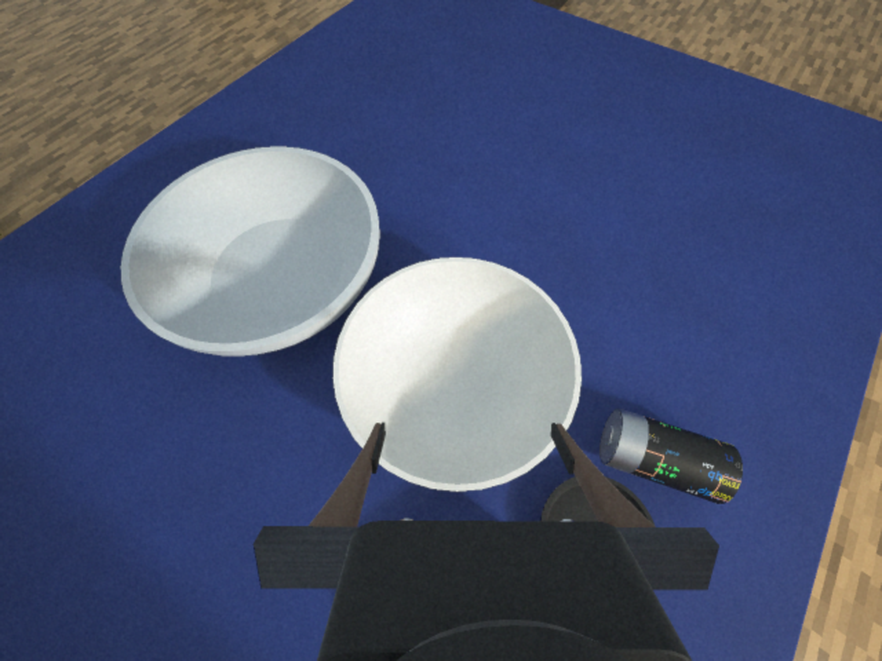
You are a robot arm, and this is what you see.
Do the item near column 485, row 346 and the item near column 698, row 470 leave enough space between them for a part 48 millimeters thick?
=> no
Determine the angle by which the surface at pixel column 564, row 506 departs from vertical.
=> 89°
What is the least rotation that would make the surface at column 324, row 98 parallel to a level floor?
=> 0°
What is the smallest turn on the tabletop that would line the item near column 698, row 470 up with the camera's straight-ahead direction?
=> 69°
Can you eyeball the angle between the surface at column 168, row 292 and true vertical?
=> 40°
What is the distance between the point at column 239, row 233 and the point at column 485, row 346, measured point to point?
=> 211 millimeters
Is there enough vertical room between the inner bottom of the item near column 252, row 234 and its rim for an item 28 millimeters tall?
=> yes
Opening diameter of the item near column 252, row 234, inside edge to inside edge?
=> 154 millimeters
